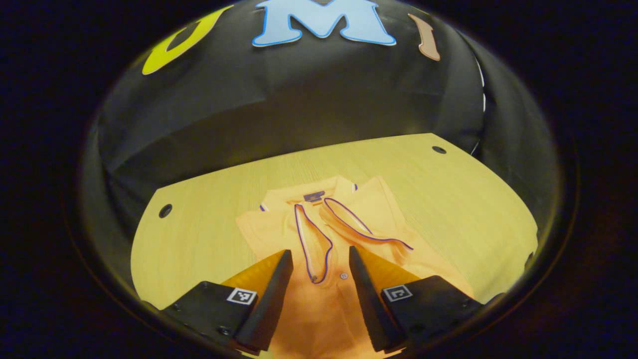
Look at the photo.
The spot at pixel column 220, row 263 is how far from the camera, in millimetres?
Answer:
Roughly 192 millimetres from the viewpoint.
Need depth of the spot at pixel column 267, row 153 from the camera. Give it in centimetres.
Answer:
43.8 centimetres or so.
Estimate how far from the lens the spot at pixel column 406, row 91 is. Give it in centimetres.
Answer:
It's roughly 37.0 centimetres from the lens.
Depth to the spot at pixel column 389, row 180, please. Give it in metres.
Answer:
Estimated at 0.326 metres.
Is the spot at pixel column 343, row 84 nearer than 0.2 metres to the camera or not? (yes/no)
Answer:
No
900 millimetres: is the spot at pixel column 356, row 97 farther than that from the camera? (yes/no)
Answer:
No
